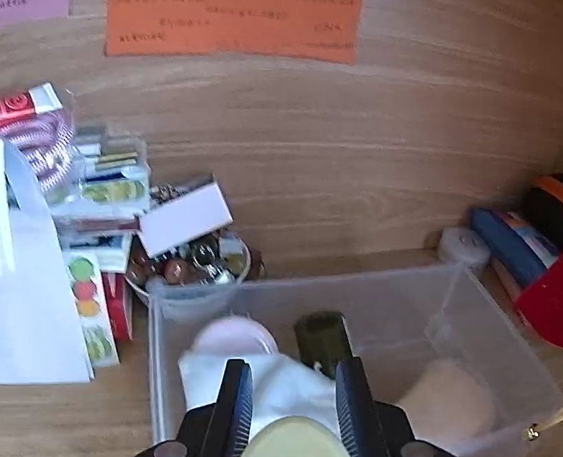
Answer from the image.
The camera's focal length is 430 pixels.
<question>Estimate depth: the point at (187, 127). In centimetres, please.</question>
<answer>35.1 cm</answer>
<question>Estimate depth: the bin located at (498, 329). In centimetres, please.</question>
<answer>29.0 cm</answer>
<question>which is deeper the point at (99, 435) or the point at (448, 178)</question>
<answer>the point at (448, 178)</answer>
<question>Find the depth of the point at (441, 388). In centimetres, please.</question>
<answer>24.5 cm</answer>
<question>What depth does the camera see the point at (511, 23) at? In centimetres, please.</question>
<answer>36.1 cm</answer>
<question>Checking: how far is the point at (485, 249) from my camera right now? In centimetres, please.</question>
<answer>45.8 cm</answer>
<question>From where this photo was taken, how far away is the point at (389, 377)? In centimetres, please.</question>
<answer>32.5 cm</answer>
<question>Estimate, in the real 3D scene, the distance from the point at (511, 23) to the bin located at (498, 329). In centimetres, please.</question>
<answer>31.0 cm</answer>
